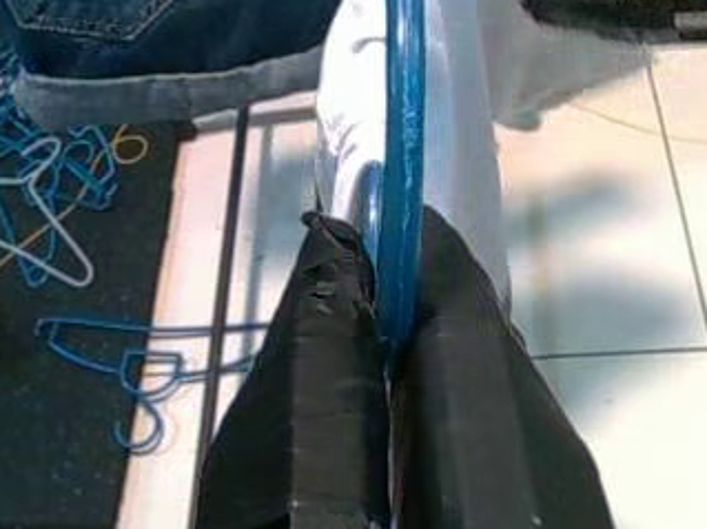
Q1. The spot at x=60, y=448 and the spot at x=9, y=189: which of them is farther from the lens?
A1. spot at x=9, y=189

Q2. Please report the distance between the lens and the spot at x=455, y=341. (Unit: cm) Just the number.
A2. 7.7

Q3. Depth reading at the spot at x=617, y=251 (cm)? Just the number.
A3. 109.8

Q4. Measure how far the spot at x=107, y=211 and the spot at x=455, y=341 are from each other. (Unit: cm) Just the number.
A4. 119.8

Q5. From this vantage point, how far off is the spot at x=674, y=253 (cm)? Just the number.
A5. 108.4

